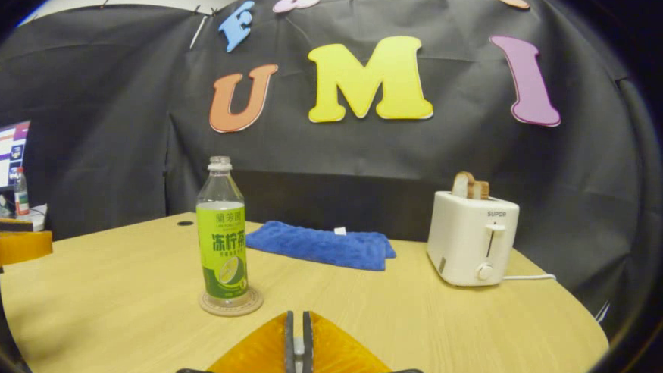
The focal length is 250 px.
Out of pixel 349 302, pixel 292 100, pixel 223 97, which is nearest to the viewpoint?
pixel 349 302

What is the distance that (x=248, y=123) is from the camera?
79.8 cm

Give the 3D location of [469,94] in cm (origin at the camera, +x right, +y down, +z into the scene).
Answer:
(36.4, -27.8, 51.0)

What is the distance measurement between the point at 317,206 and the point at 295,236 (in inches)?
6.15

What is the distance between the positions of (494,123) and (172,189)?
1.244 meters

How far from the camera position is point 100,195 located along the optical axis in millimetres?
602

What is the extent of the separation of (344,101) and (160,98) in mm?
890

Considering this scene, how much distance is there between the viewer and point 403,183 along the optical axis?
23.86 inches

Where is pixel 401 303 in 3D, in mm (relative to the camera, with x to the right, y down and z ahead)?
(107, 187, 301)

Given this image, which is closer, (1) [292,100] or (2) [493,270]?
(2) [493,270]

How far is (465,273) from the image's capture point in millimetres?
334

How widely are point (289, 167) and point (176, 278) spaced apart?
49.6 centimetres

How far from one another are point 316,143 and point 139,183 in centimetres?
79.6

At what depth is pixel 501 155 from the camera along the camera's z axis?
49.0 centimetres

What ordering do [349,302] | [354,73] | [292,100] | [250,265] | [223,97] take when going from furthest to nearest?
[223,97]
[292,100]
[354,73]
[250,265]
[349,302]

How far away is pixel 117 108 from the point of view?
2.116 ft

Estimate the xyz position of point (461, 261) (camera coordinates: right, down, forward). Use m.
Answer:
(0.221, 0.132, 0.341)

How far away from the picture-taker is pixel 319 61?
702mm

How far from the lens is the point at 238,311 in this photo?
0.807ft

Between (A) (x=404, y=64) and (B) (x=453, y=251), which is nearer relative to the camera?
(B) (x=453, y=251)

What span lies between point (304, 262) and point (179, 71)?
1225 mm

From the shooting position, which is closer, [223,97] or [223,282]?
[223,282]

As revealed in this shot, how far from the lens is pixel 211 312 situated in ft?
0.765
